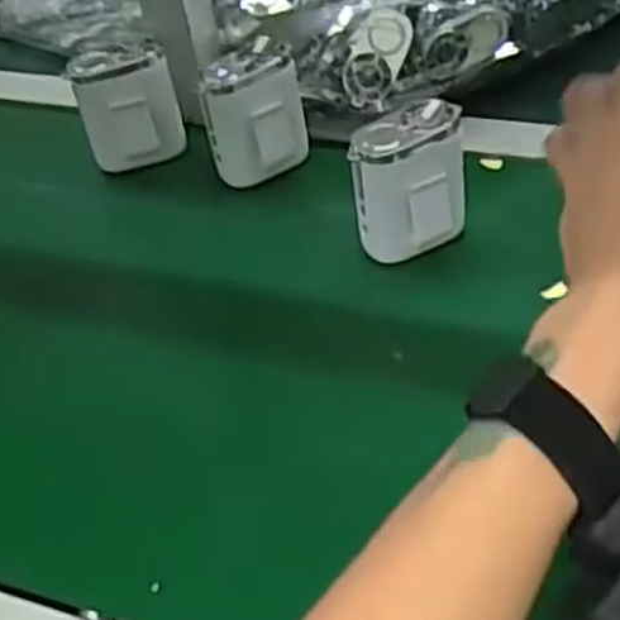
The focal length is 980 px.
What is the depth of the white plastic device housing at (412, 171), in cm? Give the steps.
Edge pixels: (405, 106), (405, 261)
Real size ≈ 9.5 cm
Apparent size = 261 - 106 = 155 px
Distance from the camera = focal length · real size / apparent size = 980 · 9.5 / 155 = 60.1 cm
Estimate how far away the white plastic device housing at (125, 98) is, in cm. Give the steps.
Edge pixels: (105, 43), (139, 168)
Real size ≈ 9.5 cm
Apparent size = √((139 - 105)² + (168 - 43)²) = 130 px
Distance from the camera = focal length · real size / apparent size = 980 · 9.5 / 130 = 71.6 cm
